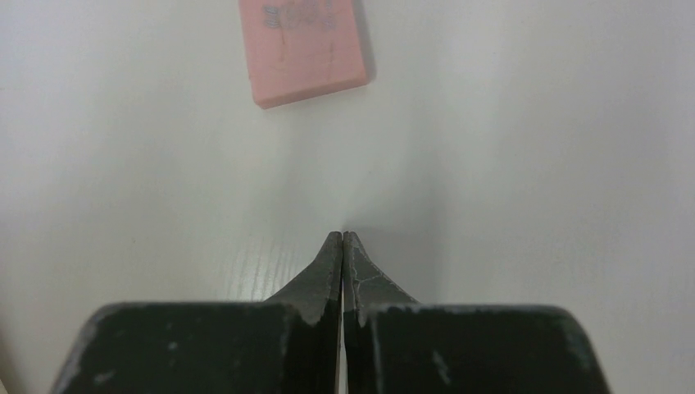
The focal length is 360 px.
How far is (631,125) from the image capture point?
0.146 metres

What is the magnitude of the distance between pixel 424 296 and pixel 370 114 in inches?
3.27

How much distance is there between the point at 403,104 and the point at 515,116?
4.8 centimetres

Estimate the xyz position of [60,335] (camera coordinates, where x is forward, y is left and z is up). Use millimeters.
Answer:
(168, 136, -65)

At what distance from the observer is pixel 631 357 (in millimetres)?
137

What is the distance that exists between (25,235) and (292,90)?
6.03 inches

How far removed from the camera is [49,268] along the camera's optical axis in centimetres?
17.2

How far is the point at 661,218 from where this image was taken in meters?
0.141

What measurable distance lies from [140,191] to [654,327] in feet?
0.750

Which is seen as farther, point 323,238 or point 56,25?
point 56,25

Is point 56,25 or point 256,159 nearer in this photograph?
point 256,159

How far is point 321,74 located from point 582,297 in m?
0.143

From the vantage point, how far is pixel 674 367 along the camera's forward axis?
135mm

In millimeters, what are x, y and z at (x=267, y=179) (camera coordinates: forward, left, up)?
(163, 36, 9)

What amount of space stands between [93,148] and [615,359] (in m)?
0.251

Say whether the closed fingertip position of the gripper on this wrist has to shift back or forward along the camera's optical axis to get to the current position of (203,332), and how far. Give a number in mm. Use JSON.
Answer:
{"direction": "back", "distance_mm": 117}

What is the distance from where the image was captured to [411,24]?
16.2 cm

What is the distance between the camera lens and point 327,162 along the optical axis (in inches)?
6.32

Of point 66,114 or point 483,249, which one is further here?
point 66,114

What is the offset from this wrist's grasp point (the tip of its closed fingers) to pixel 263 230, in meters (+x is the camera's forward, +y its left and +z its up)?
(0.011, 0.036, 0.002)

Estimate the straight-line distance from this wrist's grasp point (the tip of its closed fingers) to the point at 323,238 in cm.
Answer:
1.1

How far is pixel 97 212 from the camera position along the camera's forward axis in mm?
172

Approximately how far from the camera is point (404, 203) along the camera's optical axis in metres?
0.154

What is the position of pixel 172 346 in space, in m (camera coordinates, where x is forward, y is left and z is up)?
(0.031, 0.015, -0.013)

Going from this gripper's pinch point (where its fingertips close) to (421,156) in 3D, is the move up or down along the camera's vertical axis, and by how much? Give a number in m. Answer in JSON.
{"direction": "up", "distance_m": 0.035}
